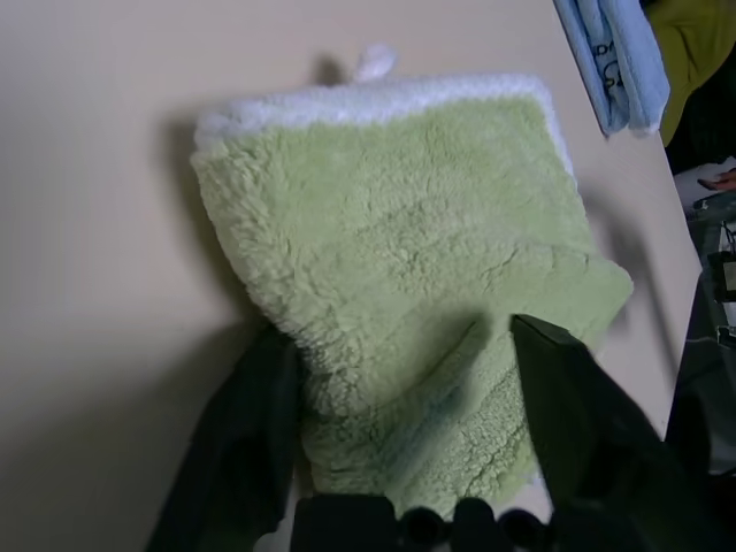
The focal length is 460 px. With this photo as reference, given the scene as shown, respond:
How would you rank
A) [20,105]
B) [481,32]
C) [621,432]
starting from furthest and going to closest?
[481,32], [20,105], [621,432]

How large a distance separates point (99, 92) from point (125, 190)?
1.02 inches

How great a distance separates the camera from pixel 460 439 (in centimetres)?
13.3

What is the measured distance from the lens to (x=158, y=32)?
0.410ft

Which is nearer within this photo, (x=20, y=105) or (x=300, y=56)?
(x=20, y=105)

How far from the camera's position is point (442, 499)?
125 mm

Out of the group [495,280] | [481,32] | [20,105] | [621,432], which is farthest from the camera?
[481,32]

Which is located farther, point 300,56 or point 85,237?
point 300,56

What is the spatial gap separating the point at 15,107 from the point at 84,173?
18 mm

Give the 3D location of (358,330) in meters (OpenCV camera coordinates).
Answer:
(-0.003, 0.013, 0.116)

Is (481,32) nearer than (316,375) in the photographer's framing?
No

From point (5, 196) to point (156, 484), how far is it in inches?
2.71

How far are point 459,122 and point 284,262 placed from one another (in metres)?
0.089

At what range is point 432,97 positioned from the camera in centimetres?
15.3

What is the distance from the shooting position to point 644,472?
66mm

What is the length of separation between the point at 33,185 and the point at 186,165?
0.035m

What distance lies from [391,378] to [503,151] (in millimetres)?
103

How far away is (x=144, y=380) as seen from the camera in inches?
4.02

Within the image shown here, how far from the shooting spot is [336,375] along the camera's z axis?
0.336 feet

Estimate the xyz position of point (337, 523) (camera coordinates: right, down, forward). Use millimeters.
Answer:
(-4, 31, 58)

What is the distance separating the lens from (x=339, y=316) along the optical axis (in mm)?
114

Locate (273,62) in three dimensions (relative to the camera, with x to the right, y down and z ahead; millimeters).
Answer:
(-32, -73, 152)

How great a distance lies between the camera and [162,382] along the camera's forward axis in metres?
0.105
